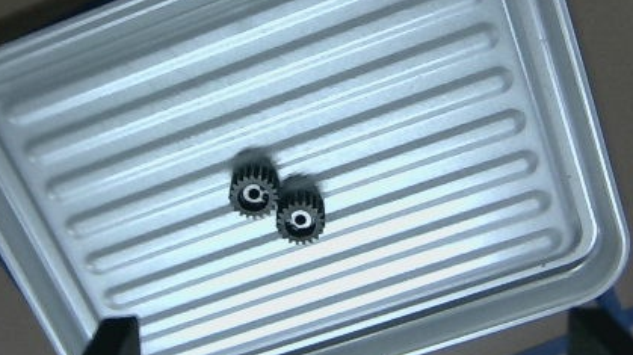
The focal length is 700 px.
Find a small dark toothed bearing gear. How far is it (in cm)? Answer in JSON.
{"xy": [299, 203], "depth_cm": 30.0}
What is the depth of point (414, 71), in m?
0.29
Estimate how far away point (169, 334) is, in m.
0.33
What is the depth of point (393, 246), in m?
0.32
